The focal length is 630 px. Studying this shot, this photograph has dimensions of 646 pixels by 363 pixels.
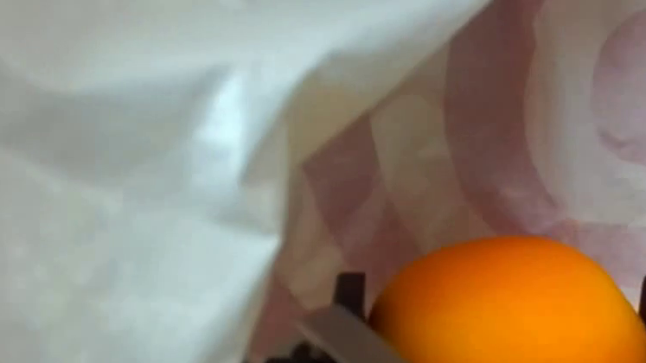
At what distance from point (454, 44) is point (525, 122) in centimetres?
3.1

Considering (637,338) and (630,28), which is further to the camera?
(630,28)

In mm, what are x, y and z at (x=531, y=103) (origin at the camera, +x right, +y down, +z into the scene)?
(60, -23, 178)

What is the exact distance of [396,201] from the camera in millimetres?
186

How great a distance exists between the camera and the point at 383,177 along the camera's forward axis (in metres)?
0.184

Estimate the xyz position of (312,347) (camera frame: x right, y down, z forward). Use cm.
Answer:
(-0.2, 3.1, 11.7)

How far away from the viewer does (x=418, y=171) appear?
0.603 feet

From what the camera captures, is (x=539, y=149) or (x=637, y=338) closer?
(x=637, y=338)

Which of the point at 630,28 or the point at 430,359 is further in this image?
the point at 630,28

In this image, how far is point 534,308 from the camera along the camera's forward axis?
12.4 cm

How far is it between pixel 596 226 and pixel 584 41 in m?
0.055

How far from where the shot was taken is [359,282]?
0.497 ft

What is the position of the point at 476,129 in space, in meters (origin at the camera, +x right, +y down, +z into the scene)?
(0.044, -0.015, 0.181)

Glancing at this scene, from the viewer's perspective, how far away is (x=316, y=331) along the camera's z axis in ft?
0.385

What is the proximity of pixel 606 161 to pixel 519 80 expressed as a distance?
3.7 centimetres

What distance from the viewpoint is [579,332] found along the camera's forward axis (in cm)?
12.1

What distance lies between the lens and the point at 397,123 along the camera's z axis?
180 millimetres

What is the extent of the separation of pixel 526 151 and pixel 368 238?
5.3cm

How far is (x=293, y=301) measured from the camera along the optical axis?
0.633 ft

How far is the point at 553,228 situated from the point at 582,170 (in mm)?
20

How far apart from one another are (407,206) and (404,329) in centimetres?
6.2
